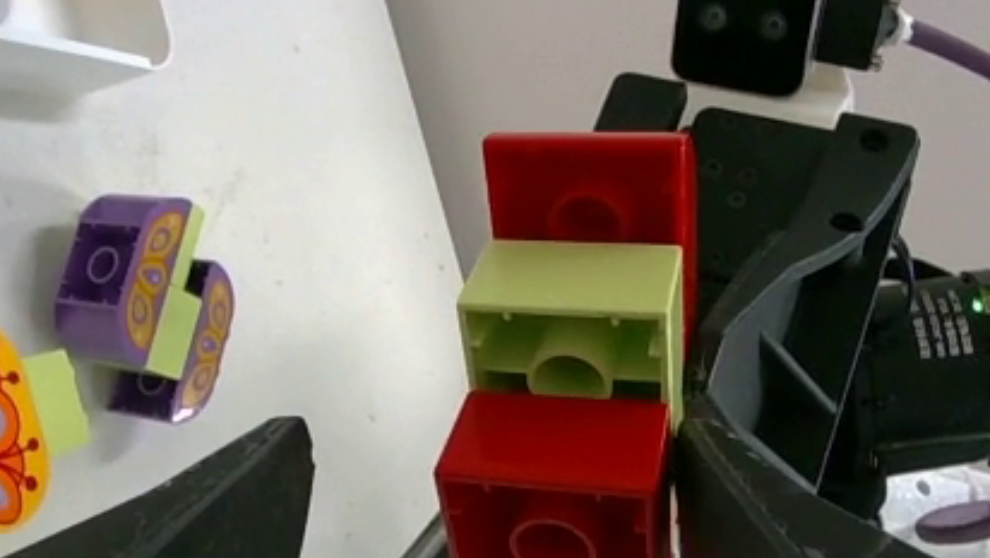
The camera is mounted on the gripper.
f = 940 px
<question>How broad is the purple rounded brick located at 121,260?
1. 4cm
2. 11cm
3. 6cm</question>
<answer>1</answer>
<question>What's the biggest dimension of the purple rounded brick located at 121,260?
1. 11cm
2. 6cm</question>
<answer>2</answer>
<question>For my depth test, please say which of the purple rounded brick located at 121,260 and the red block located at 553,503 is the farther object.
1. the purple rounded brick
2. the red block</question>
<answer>1</answer>
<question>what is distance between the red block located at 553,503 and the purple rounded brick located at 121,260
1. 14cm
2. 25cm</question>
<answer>2</answer>
